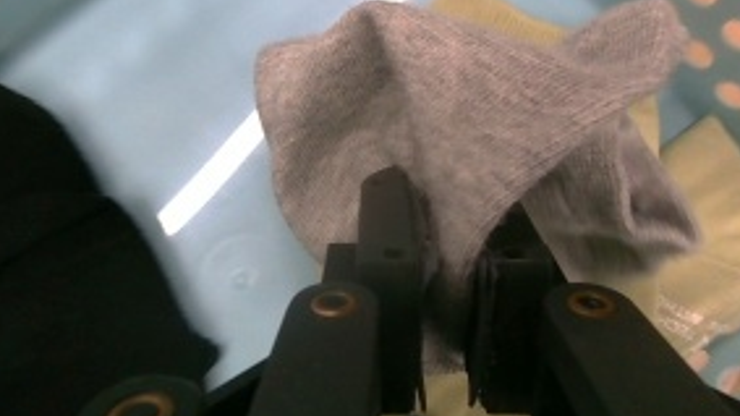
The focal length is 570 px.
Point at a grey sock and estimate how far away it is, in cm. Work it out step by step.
Location: (411, 92)
Edge pixels: (357, 8), (572, 207)
Size in the image = √((572 − 357)² + (207 − 8)²) = 293 px
Physical size ≈ 5.1 cm
Depth = focal length × physical size / size in the image = 570 × 5.1 / 293 = 9.9 cm
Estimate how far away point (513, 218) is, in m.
0.09
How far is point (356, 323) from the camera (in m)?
0.07
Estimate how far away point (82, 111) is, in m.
0.16
